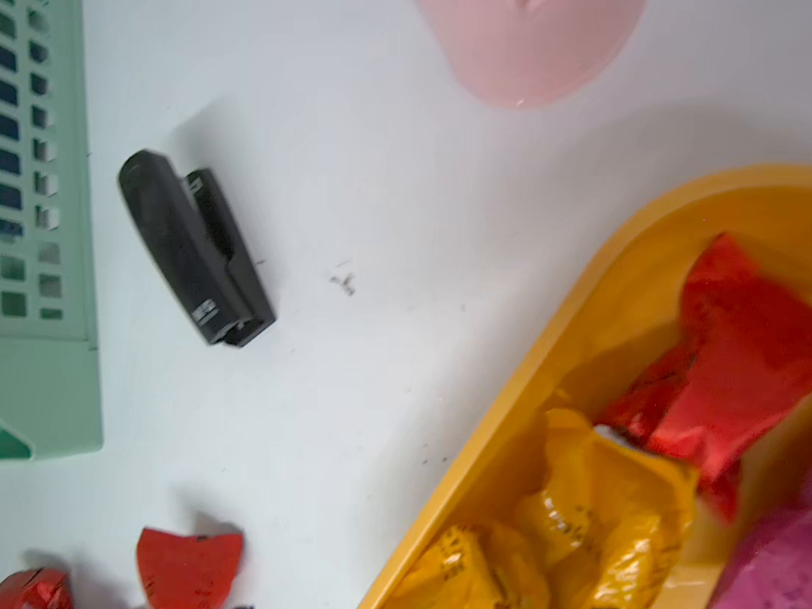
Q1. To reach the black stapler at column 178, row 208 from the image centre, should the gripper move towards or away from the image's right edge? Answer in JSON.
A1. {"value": "away from"}

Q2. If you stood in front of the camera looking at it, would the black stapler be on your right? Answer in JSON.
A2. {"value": "yes"}

